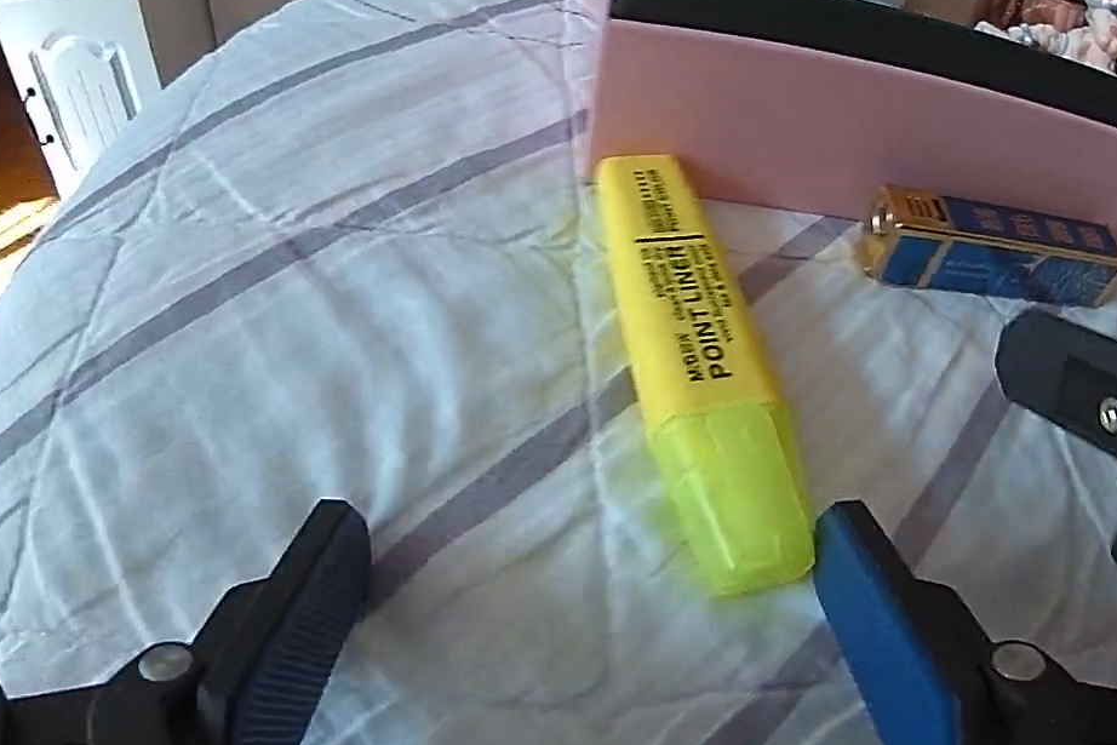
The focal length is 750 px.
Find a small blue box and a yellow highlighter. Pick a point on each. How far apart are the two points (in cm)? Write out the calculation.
Small blue box: at (921, 242), depth: about 16.3 cm
Yellow highlighter: at (720, 434), depth: about 12.4 cm
Offset in the image plane: about 6.7 cm
Depth offset = 16.3 - 12.4 = 3.9 cm
Straight-line distance = sqrt(offset in the image plane^2 + depth offset^2) = sqrt(6.7^2 + 3.9^2) = 7.8 cm
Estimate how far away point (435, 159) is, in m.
0.180
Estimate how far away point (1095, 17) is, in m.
0.201
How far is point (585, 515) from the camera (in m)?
0.125
